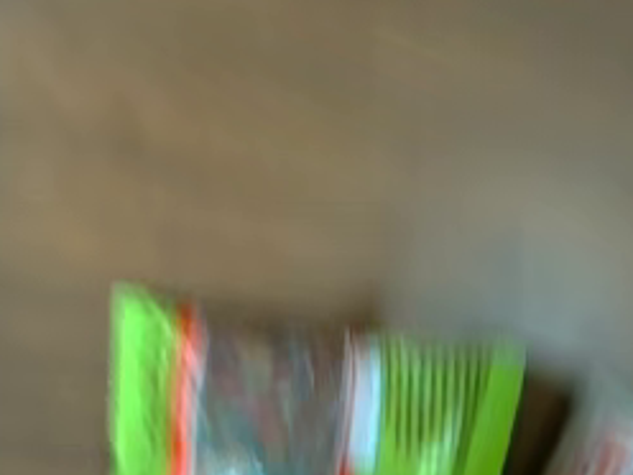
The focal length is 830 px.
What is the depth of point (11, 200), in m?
0.330
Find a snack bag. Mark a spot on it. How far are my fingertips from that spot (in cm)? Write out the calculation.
Where the fingertips would meet: pixel (283, 462), depth ≈ 9.5 cm
Snack bag: pixel (307, 443), depth ≈ 36.6 cm
Forward = object depth - fingertip depth = 36.6 - 9.5 = 27.1 cm
Right of the fingertips ≈ 0.8 cm
Down from the fingertips ≈ 8.7 cm
Total distance = sqrt(forward^2 + right^2 + down^2) = sqrt(27.1^2 + 0.8^2 + 8.7^2) = 28.5 cm
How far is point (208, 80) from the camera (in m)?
0.352
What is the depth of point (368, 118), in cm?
37.5
